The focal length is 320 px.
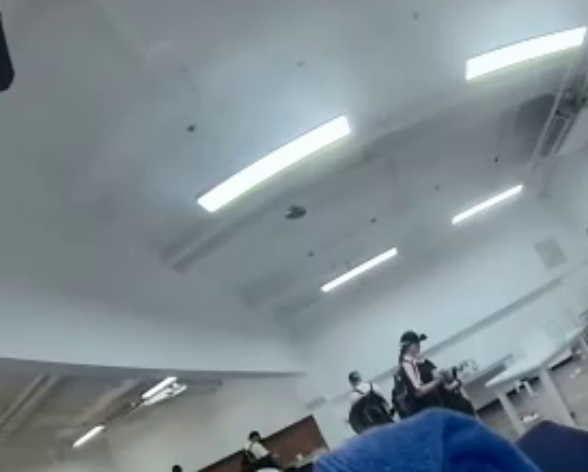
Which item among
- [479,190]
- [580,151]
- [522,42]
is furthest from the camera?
[479,190]

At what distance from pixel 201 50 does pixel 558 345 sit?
3.582 m

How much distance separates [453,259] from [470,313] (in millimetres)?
1064

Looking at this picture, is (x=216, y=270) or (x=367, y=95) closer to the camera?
(x=367, y=95)

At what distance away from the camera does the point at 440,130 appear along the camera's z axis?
3.611m

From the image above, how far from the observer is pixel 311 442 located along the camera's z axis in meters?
5.195

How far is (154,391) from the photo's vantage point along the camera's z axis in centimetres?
533.7

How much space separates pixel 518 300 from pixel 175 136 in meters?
5.450

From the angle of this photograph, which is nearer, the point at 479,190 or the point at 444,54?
the point at 444,54

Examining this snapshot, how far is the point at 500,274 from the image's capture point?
492.1cm

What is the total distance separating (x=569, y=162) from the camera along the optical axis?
13.531ft

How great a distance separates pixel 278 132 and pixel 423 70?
1571 millimetres

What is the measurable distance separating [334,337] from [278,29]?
15.695 ft

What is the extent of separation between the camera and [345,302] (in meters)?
5.924

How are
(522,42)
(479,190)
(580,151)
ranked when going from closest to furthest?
(522,42)
(580,151)
(479,190)

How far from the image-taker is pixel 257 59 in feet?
8.961

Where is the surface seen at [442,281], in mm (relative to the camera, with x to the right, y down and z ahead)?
(2608, 740, 5325)

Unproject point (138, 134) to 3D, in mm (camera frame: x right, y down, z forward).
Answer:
(-1344, -886, 2922)

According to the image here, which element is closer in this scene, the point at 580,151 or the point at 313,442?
the point at 580,151

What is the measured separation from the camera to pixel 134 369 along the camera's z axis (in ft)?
8.959

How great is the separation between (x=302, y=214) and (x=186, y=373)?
2.022 m

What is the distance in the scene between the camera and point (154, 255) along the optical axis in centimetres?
388.1

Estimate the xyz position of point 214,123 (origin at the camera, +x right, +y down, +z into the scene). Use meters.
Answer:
(-0.731, -1.003, 3.088)
